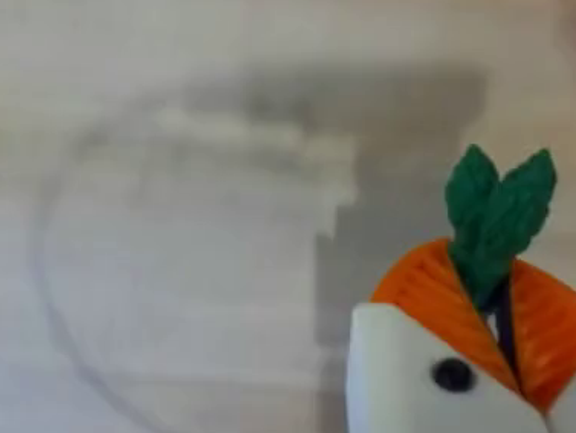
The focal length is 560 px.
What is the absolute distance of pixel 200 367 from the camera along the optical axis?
1.132 feet

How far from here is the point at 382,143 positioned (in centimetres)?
32.5

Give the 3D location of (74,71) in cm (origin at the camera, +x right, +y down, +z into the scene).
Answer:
(-12.1, -8.2, 33.1)

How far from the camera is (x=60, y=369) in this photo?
350mm

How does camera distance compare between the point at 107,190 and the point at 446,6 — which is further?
the point at 107,190

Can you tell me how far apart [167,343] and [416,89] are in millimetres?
213

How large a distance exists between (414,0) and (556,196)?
14.1cm

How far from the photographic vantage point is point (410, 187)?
327mm

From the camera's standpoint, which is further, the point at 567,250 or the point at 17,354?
the point at 17,354

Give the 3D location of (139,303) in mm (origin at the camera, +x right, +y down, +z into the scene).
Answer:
(-89, 53, 344)

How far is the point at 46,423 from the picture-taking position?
353 millimetres

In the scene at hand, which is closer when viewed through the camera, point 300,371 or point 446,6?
point 446,6

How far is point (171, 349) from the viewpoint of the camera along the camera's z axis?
345 millimetres

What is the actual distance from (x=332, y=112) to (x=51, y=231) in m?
0.18

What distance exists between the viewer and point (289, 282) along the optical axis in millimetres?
337

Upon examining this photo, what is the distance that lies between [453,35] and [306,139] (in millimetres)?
102

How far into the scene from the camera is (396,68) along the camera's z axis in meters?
0.32

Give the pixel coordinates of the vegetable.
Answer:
[500, 211]
